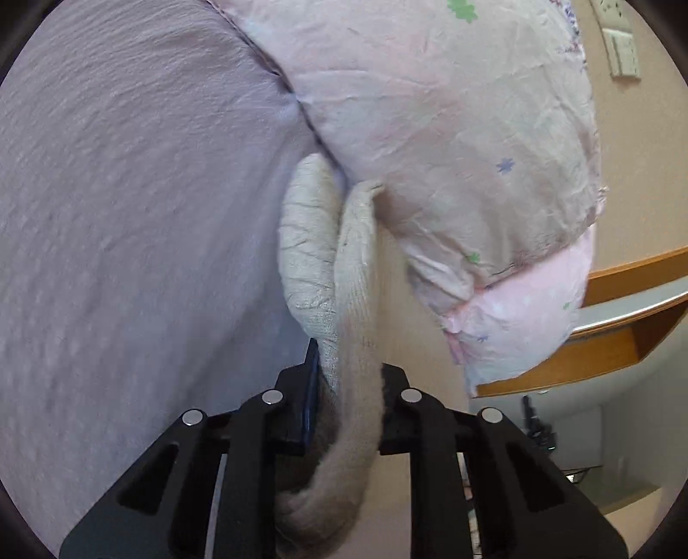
Give the depth of the surface at [163, 216] relative to the camera.

8.2 cm

Guess how far the surface at [173, 221] is from the lens.

8.6 cm

I'd like the distance from the camera to the surface at [468, 463].

6.2 cm

In terms of distance to the camera, which is greater: the surface at [271, 136] or the surface at [265, 354]?

The surface at [271, 136]

Distance between the surface at [173, 221] and the surface at [271, 136] please

8.9 cm

Depth estimate for the surface at [375, 420], please.

7.8 cm

Depth of the surface at [189, 368] from the viewer?

8.3 cm

distance from the surface at [375, 420] to the surface at [189, 368]?

6.9 cm

